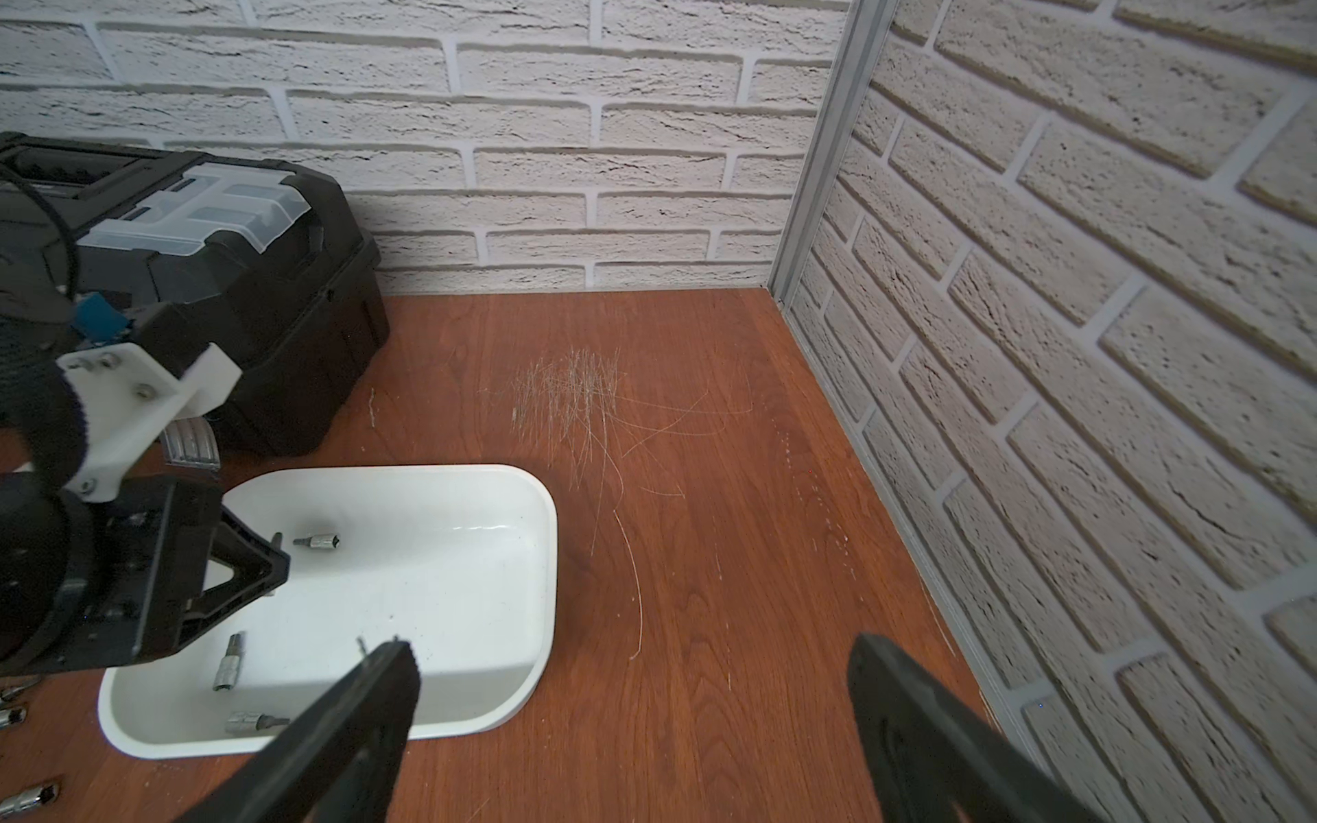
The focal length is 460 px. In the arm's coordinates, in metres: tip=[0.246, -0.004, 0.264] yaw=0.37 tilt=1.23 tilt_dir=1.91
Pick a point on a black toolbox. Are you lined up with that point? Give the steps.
Black toolbox: pixel (240, 261)
Going straight down, the gripper lands at: (605, 809)
Gap right in the picture ~ -0.280 m
Gap up in the picture ~ 0.267 m
Picture right, in the arm's axes = (cos(yaw), sin(yaw)) = (cos(0.37), sin(0.37)) = (0.932, 0.362)
Picture up, in the arm's axes = (-sin(yaw), cos(yaw)) = (-0.362, 0.932)
Move = gap right * picture right + gap up * picture up = -0.280 * (0.932, 0.362) + 0.267 * (-0.362, 0.932) = (-0.358, 0.147) m
New position = tip + move = (0.246, -0.004) + (-0.358, 0.147) = (-0.112, 0.143) m
Length of the move = sqrt((-0.358)**2 + 0.147**2) = 0.387 m
Lined up (within 0.02 m)? 0.387 >= 0.02, so no
